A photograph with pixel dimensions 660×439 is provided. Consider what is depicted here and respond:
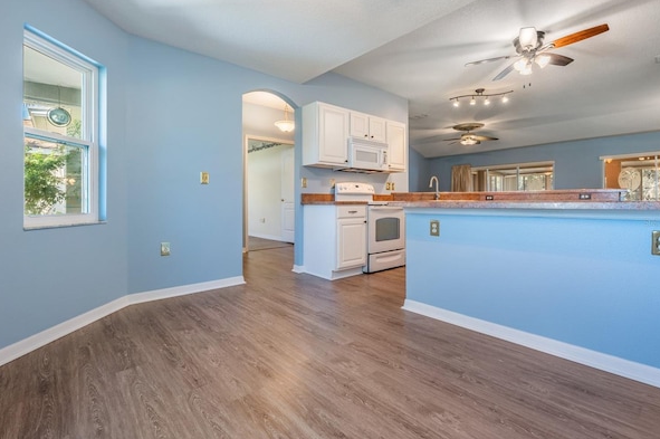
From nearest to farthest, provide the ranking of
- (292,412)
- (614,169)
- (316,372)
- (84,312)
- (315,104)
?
(292,412)
(316,372)
(84,312)
(315,104)
(614,169)

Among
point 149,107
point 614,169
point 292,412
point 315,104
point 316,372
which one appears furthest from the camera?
point 614,169

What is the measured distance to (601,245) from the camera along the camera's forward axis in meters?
1.76

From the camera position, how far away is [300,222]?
164 inches

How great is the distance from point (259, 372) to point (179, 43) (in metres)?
2.94

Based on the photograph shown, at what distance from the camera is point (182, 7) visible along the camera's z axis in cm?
240

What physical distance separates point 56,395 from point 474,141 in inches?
271

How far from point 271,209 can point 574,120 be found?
21.9 ft

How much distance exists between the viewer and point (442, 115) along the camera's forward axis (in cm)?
628

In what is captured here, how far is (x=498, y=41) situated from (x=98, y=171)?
401 centimetres

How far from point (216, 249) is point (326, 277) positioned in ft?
4.29

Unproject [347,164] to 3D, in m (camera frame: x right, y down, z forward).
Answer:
(0.23, -0.73, 4.23)

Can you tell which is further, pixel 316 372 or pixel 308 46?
pixel 308 46

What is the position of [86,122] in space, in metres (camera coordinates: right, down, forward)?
(-1.90, -0.76, 2.46)

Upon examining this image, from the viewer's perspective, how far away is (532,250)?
6.58 ft

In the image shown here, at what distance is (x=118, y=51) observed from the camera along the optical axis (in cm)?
267

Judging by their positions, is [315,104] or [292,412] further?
[315,104]

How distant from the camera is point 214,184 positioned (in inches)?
131

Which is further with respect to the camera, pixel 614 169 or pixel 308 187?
pixel 614 169

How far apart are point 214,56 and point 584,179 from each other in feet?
25.5

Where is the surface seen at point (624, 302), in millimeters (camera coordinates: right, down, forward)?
(1548, 435, 1688)

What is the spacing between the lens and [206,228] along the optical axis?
3262mm

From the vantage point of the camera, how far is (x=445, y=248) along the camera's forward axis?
2442mm
